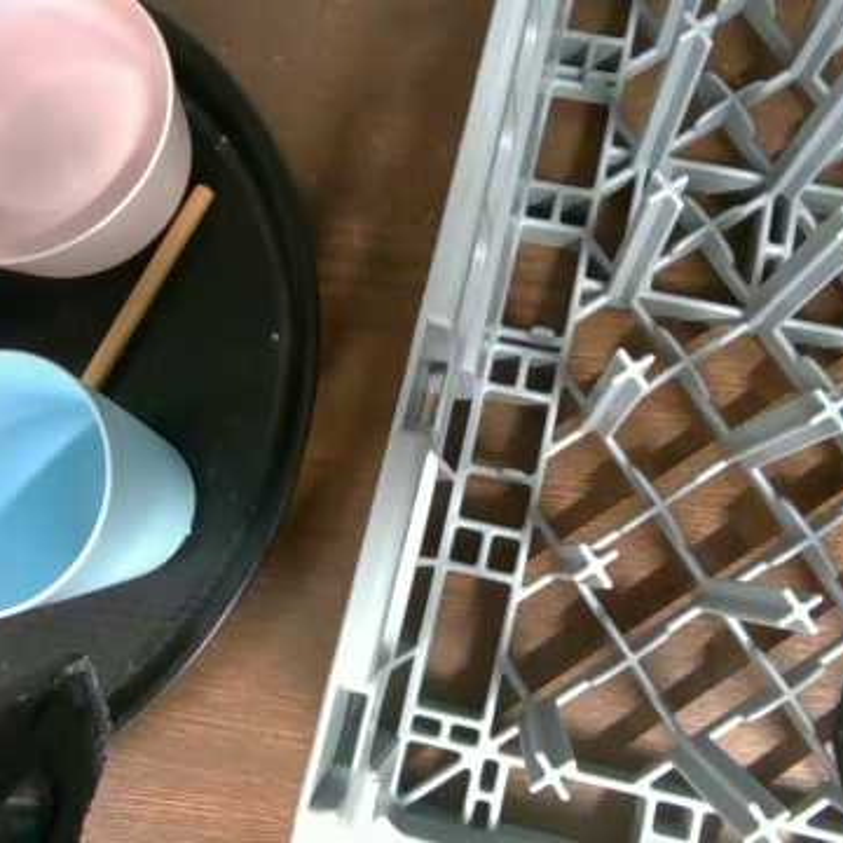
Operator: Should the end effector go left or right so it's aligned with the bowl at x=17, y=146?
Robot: left
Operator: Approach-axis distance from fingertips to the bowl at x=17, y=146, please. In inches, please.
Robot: approximately 10.6 in
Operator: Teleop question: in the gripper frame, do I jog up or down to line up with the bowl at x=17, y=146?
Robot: up
